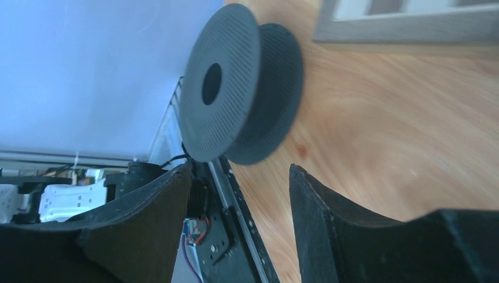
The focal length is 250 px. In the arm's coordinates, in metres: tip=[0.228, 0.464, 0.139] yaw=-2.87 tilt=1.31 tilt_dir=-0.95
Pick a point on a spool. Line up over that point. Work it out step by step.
Spool: pixel (241, 88)
Where the gripper would land: (352, 182)
Offset right in the image: about -0.071 m
Offset up in the image: about 0.098 m
Image right, in the arm's axes = (cos(yaw), sin(yaw)) = (cos(-2.87), sin(-2.87)) = (-0.963, -0.268)
Image up, in the arm's axes = (-sin(yaw), cos(yaw)) = (0.268, -0.963)
Move = offset right * image right + offset up * image up = -0.071 * (-0.963, -0.268) + 0.098 * (0.268, -0.963) = (0.095, -0.075) m
New position = tip + move = (0.228, 0.464) + (0.095, -0.075) = (0.323, 0.389) m
Distance to move = sqrt(0.095^2 + (-0.075)^2) = 0.121 m
Lined up before the move (within 0.02 m)? 0.121 >= 0.02, so no
